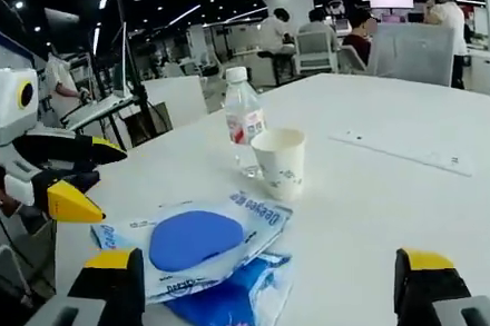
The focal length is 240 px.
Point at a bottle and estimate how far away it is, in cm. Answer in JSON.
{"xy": [242, 109], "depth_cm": 35.4}
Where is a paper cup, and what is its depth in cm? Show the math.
Pixel: (286, 159)
Opposite edges: (260, 165), (303, 165)
Size in pixels = 303 − 260 = 43 px
Actual size ≈ 5.8 cm
Distance from the camera = focal length × actual size ÷ size in pixels = 240 × 5.8 ÷ 43 = 32.4 cm
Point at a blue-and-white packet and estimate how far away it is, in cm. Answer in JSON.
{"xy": [262, 218], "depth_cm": 28.1}
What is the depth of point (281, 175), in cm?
31.2
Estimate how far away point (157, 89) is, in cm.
203.5
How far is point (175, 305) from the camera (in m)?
0.183
